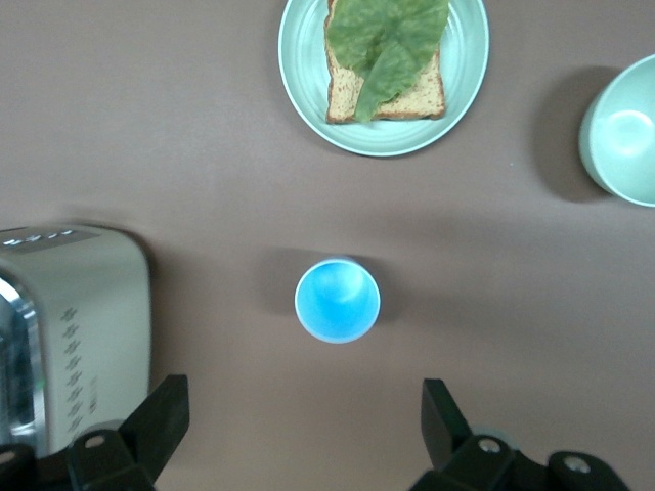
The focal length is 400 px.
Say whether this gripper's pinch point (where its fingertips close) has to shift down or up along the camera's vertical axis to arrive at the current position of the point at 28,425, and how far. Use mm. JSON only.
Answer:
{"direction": "down", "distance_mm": 64}

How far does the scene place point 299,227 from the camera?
0.431 meters

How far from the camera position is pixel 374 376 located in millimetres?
456

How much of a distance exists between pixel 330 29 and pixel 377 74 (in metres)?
0.064

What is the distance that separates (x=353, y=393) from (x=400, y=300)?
0.124 m

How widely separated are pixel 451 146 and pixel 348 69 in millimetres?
132

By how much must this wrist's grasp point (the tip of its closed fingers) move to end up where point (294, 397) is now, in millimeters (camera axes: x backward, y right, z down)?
(-300, -32, 111)

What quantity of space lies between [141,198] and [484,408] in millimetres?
455

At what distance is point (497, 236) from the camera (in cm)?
42.5

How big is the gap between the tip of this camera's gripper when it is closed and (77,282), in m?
0.247

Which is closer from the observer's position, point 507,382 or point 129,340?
point 129,340

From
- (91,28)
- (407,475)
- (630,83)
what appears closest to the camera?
(630,83)

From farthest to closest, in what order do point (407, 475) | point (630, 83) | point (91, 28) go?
point (407, 475), point (91, 28), point (630, 83)

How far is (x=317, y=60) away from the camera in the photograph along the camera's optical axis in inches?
15.46

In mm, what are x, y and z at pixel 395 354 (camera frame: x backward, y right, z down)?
(-451, 74, 119)

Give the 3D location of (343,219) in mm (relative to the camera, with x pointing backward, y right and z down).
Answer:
(-428, 14, -33)

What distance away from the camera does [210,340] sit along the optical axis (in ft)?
1.494

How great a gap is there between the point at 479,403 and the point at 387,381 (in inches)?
4.36

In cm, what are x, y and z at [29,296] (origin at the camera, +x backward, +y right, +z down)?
(-27.1, -20.8, 3.2)

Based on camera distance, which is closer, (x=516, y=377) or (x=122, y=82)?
(x=122, y=82)

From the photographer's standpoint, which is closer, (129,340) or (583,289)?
(129,340)

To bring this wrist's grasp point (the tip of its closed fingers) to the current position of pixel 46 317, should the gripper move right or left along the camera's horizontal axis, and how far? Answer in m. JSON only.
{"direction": "left", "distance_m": 0.191}

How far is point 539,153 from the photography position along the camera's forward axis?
409 mm

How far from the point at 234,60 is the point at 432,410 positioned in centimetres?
39.0

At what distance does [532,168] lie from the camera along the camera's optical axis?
412 mm

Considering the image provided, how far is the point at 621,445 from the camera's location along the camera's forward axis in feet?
1.511

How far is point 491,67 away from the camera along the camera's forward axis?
0.397m
